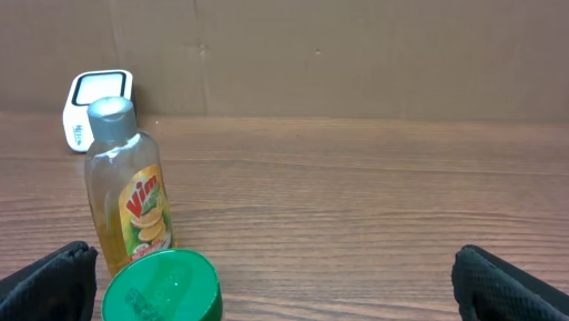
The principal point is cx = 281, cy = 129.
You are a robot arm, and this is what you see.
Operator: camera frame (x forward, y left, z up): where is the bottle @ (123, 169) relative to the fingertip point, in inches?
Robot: 6.6, 4.5, 0.2
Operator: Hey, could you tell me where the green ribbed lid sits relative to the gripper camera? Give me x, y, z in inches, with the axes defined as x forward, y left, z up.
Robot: 8.1, 2.7, -3.7
